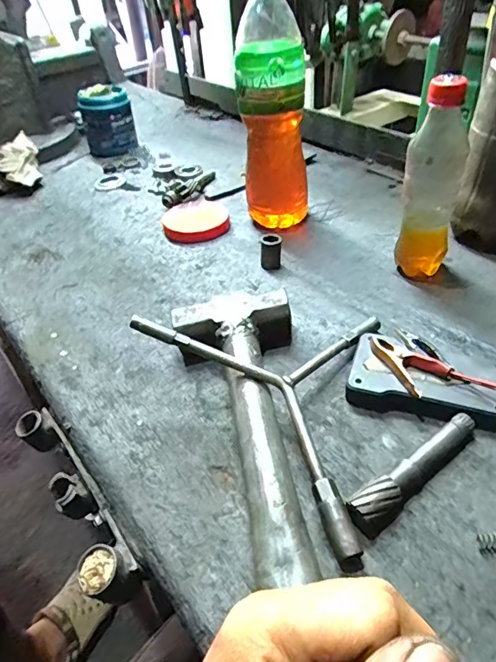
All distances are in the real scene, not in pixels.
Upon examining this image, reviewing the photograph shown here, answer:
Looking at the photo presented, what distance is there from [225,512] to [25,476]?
4.132ft

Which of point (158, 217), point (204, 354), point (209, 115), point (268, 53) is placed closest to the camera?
point (204, 354)

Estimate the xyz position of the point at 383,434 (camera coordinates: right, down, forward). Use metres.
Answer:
(0.105, 0.080, 0.360)

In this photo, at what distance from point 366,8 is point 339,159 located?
0.516m

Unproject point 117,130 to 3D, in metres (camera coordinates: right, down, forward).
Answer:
(-0.238, -0.365, 0.846)

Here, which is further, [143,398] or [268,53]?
[268,53]

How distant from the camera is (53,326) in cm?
51.8

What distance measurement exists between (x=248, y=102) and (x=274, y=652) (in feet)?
1.687

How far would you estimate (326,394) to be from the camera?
1.299 ft

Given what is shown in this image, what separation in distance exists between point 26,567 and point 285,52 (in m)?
1.323

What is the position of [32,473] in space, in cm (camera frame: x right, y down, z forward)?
(-63.6, 42.1, 137.3)

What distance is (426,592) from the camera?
27.6cm

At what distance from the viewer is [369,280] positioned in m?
0.514

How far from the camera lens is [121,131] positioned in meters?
0.856

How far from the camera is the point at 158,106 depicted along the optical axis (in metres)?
1.143

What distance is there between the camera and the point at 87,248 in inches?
25.51

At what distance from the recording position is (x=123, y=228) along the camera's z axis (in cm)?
66.5

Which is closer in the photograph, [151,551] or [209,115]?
[151,551]

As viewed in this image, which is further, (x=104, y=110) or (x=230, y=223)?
(x=104, y=110)

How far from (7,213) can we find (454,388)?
712 millimetres

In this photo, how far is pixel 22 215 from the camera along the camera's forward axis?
74.6 centimetres

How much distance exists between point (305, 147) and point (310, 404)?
57.0cm

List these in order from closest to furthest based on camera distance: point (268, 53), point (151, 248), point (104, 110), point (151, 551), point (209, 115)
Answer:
point (151, 551) → point (268, 53) → point (151, 248) → point (104, 110) → point (209, 115)
